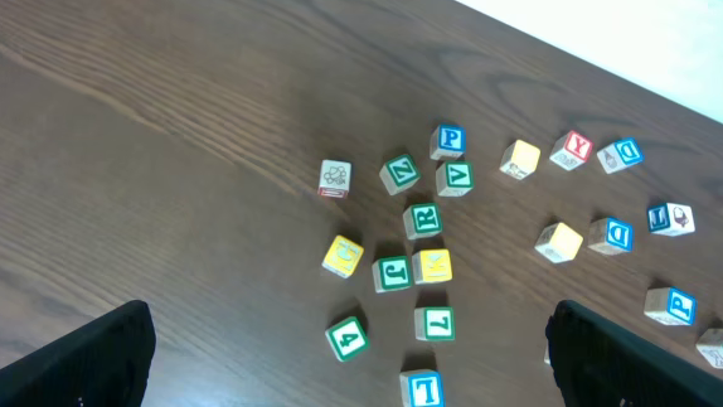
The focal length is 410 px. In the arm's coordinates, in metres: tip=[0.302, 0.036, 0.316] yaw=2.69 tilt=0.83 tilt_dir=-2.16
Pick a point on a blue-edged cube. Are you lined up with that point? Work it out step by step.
Blue-edged cube: pixel (422, 386)
Where the gripper would land if it went straight down: (293, 333)
Gap right in the image ≈ 0.117 m
Gap up in the image ≈ -0.044 m
Image right, in the arm's axes = (cos(yaw), sin(yaw)) = (cos(2.69), sin(2.69)) = (-0.900, 0.436)
Image up, in the arm's axes = (-sin(yaw), cos(yaw)) = (-0.436, -0.900)
Move = gap right × image right + gap up × image up = 0.117 × (-0.900, 0.436) + (-0.044) × (-0.436, -0.900) = (-0.086, 0.091) m
New position = tip + move = (0.302, 0.036) + (-0.086, 0.091) = (0.216, 0.127) m
Distance to move = √((-0.086)² + 0.091²) = 0.125 m
Lined up (within 0.02 m)? 0.125 ≥ 0.02, so no
